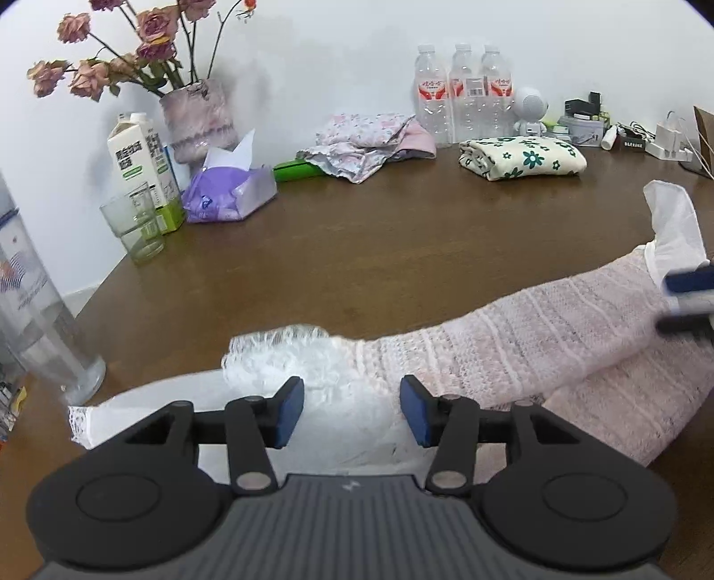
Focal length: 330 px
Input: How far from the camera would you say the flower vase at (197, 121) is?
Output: 482 millimetres
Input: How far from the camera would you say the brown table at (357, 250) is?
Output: 328 millimetres
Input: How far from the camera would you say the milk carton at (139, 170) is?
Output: 422 millimetres
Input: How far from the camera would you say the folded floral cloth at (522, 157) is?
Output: 401 millimetres
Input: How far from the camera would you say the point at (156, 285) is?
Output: 353 millimetres
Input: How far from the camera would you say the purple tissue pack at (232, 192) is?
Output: 442 millimetres
